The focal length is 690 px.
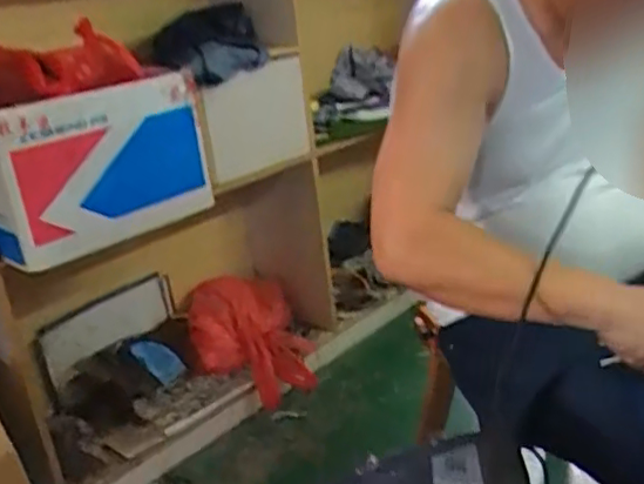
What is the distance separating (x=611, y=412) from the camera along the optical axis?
80.3 centimetres

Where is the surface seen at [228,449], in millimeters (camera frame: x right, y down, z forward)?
(-216, 477, 1594)

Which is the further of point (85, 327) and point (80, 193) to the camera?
point (85, 327)

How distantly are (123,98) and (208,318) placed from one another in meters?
0.725

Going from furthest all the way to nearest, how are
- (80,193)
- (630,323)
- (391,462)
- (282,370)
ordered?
(282,370), (80,193), (391,462), (630,323)

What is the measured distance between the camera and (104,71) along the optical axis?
131.7 cm

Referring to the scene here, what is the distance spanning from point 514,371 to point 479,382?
7.3 centimetres

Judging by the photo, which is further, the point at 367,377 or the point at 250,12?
the point at 367,377

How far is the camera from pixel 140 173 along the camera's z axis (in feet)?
4.183

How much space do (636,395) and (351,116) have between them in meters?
1.253

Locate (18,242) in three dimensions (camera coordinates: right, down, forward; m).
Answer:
(-0.501, 0.001, 1.146)

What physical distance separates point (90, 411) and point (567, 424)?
3.714ft

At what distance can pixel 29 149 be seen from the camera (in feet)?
3.640

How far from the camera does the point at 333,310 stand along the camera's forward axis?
198.5cm

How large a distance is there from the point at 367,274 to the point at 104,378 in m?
0.826

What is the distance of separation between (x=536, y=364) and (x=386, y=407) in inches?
35.66

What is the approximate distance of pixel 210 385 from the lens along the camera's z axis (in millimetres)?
1690

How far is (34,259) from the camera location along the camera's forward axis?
1.151m

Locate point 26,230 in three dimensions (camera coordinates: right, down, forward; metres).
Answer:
(-0.476, -0.018, 1.118)

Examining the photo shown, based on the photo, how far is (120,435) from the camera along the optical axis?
1.564 m

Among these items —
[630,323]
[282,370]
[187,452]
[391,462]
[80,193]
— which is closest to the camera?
[630,323]

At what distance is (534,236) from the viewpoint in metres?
0.944

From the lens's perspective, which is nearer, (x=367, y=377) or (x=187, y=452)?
(x=187, y=452)
